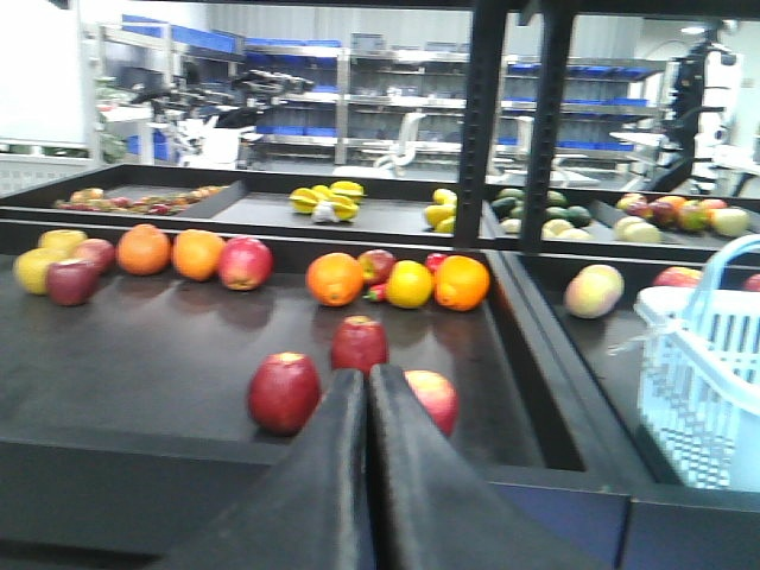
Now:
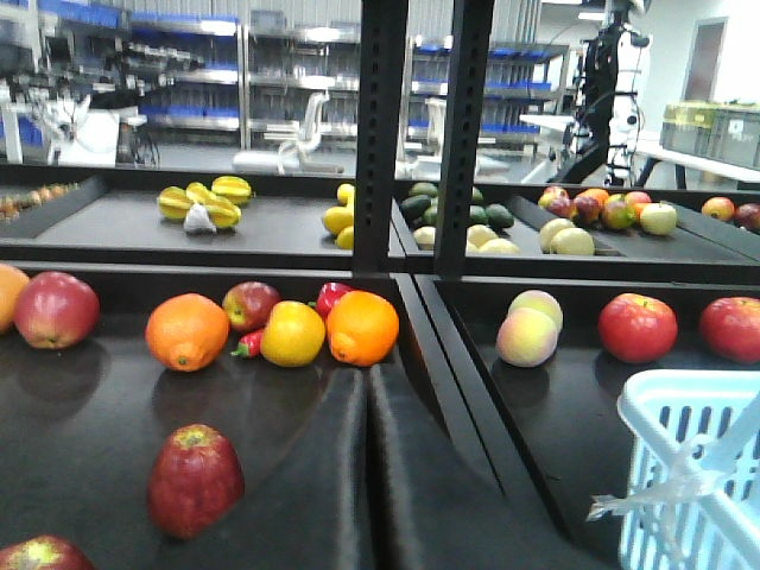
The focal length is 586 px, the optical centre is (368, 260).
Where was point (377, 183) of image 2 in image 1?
[475, 178]
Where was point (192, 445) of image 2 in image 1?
[359, 324]
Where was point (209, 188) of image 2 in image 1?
[330, 189]
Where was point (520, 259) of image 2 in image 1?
[592, 243]
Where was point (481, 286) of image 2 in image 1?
[556, 260]
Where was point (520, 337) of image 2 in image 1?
[585, 293]
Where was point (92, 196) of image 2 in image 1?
[238, 195]
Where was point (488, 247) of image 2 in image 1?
[565, 235]
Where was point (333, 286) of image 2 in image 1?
[437, 254]
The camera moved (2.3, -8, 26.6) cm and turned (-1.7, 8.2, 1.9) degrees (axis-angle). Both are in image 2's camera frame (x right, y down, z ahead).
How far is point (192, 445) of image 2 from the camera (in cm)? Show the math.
Match in image 1: (359, 324)
Lens distortion: small
Without the rotation = (359, 324) rotated by (1.7, -8.2, -1.9) degrees = (276, 309)
Shift in y = 309 − 445 = -136 px
Pixels from centre = 309 − 260 = 49 px
Depth = (focal length × move down − pixels from centre × move ahead) / shift = (586 × (-8) − 49 × 26.6) / (-136) = (-4688 − 1303.4) / (-136) = -5991.4 / (-136) = 44.1 cm
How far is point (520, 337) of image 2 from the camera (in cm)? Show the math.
Match in image 1: (585, 293)
Lens distortion: small
Without the rotation = (585, 293) rotated by (1.7, -8.2, -1.9) degrees = (494, 269)
Shift in y = 269 − 337 = -68 px
Pixels from centre = 269 − 260 = 9 px
Depth = (focal length × move down − pixels from centre × move ahead) / shift = (586 × (-8) − 9 × 26.6) / (-68) = (-4688 − 239.4) / (-68) = -4927.4 / (-68) = 72.5 cm
